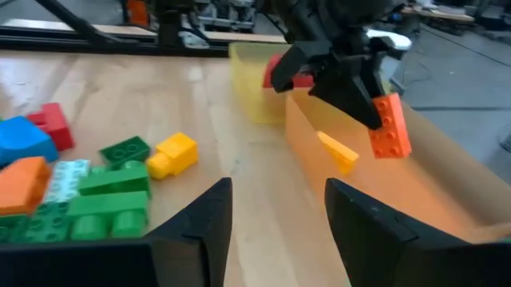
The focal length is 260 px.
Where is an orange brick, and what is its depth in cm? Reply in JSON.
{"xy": [391, 144], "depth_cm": 27.2}
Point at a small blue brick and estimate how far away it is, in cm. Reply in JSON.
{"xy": [25, 143], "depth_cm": 27.3}
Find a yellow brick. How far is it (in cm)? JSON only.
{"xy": [345, 155], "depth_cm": 33.4}
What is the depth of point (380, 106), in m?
0.271
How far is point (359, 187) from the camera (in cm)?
33.9
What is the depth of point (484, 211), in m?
0.294
